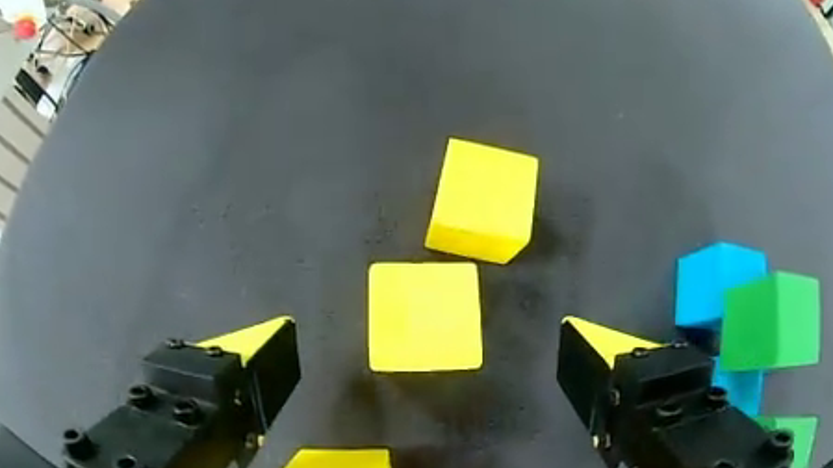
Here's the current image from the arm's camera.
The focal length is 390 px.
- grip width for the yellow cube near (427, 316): 1.2 inches
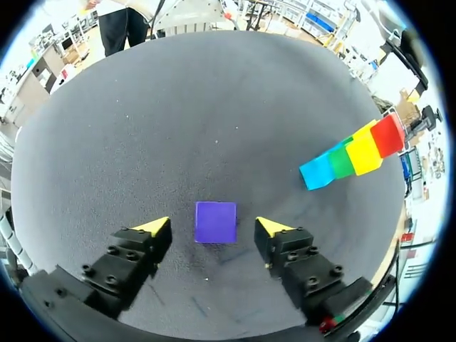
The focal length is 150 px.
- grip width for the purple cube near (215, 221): 1.1 inches
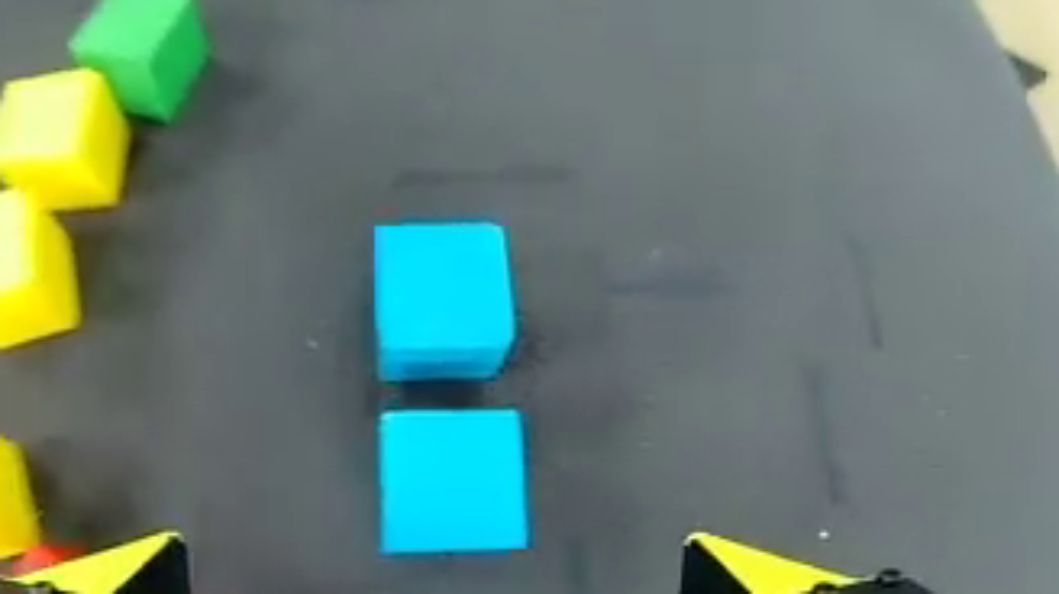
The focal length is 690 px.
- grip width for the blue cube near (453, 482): 1.2 inches
